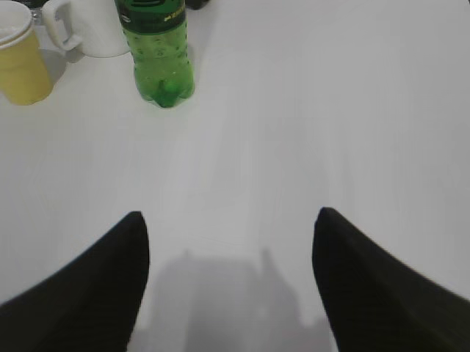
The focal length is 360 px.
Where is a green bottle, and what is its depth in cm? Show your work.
Position in the image: (158, 51)
Edges: (131, 55), (187, 48)
Span in the image = √((187 − 131)² + (55 − 48)²) = 56 px
True span ≈ 4.8 cm
Depth = focal length × true span ÷ span in the image = 360 × 4.8 ÷ 56 = 30.9 cm
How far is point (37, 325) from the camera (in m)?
0.06
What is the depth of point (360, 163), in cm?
30.8
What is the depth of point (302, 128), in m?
0.33
